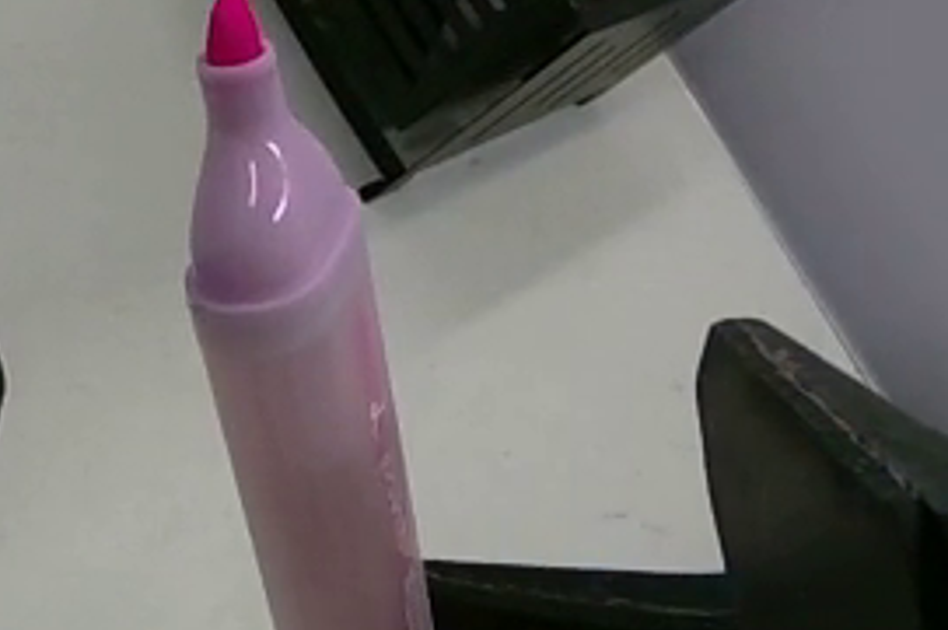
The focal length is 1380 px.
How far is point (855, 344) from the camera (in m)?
0.789
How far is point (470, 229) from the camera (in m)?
0.585
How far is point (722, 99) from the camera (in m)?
0.802
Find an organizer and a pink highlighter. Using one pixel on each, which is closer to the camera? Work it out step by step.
Organizer: pixel (453, 22), depth ≈ 51.2 cm
Pink highlighter: pixel (281, 292), depth ≈ 12.6 cm
Compare the depths: 12.6 < 51.2
Closer: pink highlighter
